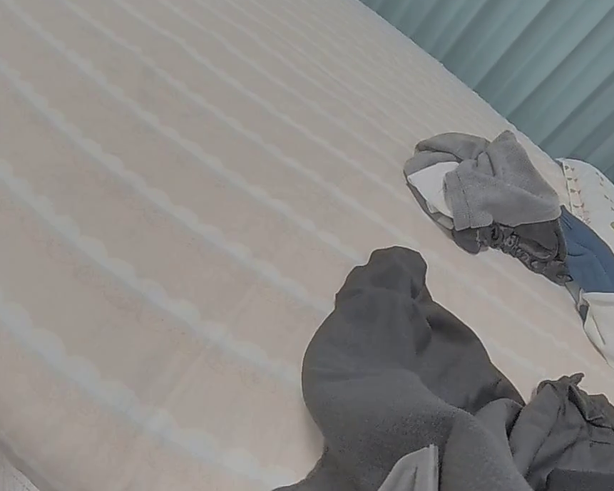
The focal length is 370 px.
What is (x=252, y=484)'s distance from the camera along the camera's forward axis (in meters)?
0.217

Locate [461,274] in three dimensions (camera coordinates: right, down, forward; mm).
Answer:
(196, 37, 445)

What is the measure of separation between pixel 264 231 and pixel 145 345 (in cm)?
15.1

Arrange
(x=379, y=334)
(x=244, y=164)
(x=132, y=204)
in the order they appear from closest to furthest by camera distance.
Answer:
(x=379, y=334)
(x=132, y=204)
(x=244, y=164)

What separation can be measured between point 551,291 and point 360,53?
26.51 inches

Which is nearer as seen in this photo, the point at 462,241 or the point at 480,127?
the point at 462,241

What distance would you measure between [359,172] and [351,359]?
11.89 inches

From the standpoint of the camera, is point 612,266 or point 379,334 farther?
point 612,266

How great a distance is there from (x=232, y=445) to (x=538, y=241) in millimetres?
526

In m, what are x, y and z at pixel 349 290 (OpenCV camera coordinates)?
(0.036, 0.039, 0.325)

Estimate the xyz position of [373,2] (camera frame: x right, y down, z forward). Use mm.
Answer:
(225, -1088, 1492)

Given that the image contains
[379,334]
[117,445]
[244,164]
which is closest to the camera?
[117,445]

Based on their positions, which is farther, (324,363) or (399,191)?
(399,191)

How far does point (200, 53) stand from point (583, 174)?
115.8cm

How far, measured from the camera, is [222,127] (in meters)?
0.428

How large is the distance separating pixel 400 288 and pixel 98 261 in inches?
9.50

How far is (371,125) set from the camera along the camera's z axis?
0.593 meters

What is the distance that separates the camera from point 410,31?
1.480 m

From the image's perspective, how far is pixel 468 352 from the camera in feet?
1.021

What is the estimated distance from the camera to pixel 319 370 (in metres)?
0.254

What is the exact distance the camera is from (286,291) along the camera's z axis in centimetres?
32.5

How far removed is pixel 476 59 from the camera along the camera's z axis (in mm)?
1395

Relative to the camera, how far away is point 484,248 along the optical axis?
1.672 ft
